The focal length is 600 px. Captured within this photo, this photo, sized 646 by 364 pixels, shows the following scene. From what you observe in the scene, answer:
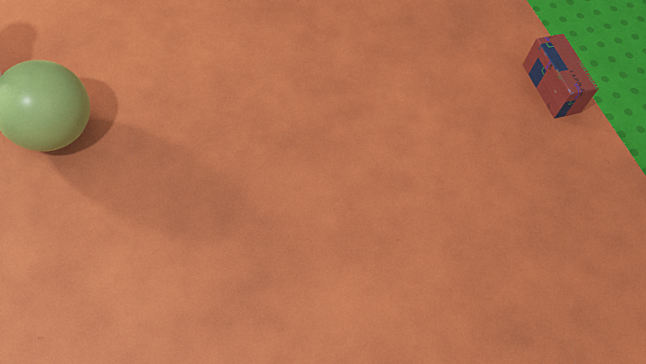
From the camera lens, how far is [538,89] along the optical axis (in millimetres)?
519

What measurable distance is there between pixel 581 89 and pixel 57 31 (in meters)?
0.442

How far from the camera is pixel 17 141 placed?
41.9 centimetres

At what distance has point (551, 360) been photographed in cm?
40.5

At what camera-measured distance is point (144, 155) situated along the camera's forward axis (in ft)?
1.507

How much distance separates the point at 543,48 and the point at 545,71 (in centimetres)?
1.9

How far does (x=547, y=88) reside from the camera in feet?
1.657

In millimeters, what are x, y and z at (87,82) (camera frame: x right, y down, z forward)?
(-195, -82, 490)

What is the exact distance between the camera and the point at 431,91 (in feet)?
1.679

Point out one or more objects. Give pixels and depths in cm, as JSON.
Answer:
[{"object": "ball", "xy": [40, 105], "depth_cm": 40.5}, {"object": "box", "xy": [559, 76], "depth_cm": 48.6}]

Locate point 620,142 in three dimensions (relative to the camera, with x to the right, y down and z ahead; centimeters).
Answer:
(24.4, -3.2, 49.9)

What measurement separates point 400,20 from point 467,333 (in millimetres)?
289

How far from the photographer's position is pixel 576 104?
495 mm

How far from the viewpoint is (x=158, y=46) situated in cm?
51.5

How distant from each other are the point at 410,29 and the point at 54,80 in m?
0.306
